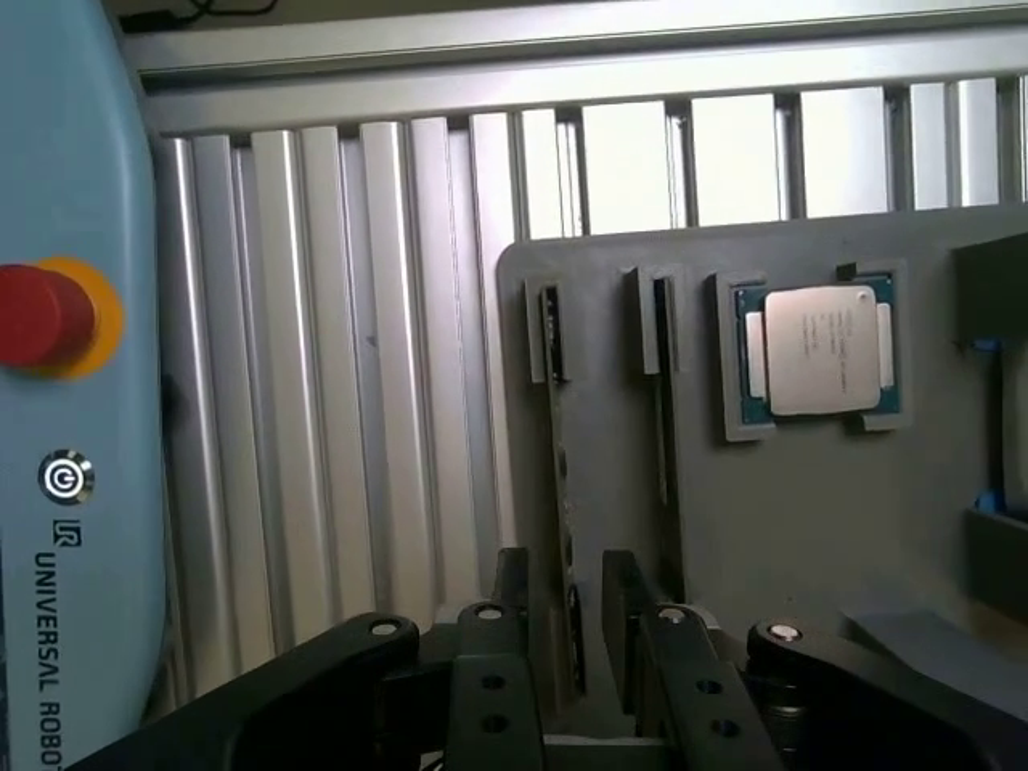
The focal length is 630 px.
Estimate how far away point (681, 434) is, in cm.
22.6
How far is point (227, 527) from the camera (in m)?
0.239
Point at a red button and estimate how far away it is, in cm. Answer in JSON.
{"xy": [48, 320], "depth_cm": 17.5}
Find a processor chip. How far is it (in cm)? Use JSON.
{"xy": [823, 349], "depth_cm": 21.0}
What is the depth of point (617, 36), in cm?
22.8
